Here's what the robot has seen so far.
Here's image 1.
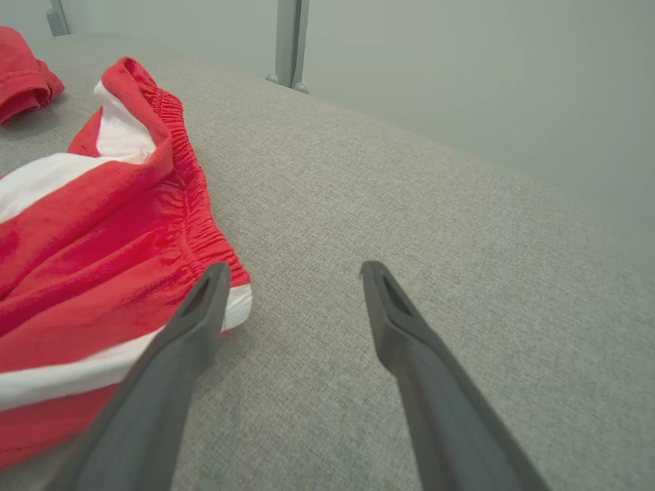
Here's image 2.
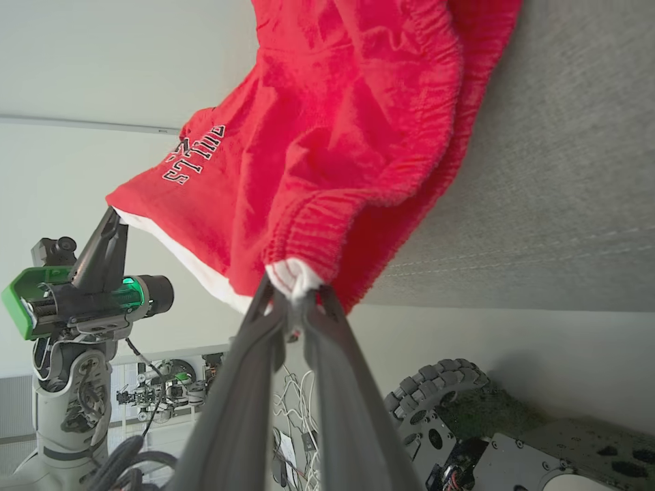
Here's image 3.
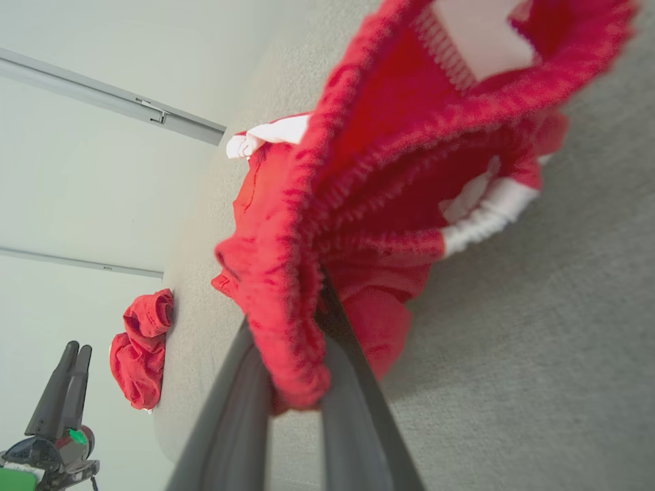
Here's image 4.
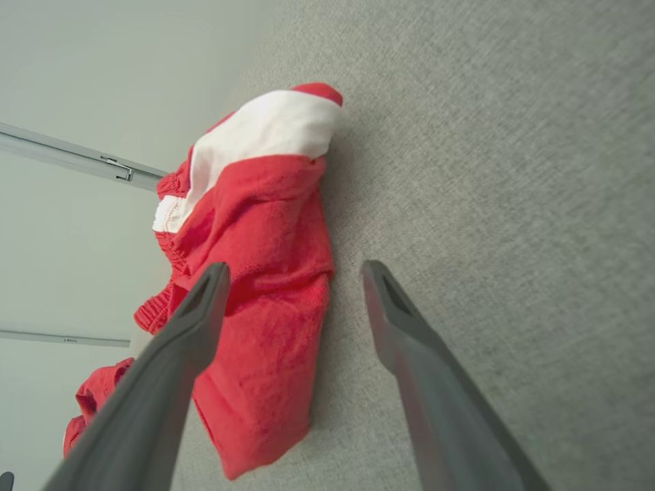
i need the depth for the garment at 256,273 approximately 5.2 in
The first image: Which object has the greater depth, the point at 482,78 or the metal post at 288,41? the metal post at 288,41
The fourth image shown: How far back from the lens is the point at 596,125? approximately 3.4 in
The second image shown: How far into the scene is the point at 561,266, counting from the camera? approximately 5.7 in
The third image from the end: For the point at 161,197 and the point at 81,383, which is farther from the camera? the point at 81,383
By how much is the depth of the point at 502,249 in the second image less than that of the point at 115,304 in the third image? 43.1 in
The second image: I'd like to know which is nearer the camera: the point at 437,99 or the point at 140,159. the point at 437,99
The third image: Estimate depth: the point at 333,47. approximately 8.9 in
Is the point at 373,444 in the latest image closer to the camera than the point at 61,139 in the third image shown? yes
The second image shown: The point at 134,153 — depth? approximately 46.9 in
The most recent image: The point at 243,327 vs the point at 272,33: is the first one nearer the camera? yes
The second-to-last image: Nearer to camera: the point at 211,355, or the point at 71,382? the point at 71,382
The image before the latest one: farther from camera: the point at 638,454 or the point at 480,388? the point at 480,388
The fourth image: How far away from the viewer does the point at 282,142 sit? approximately 5.0 in
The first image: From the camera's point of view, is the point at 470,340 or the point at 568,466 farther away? the point at 470,340
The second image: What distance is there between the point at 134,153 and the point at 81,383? approximately 44.8 in
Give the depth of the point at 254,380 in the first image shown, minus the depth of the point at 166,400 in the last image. 2.9 in
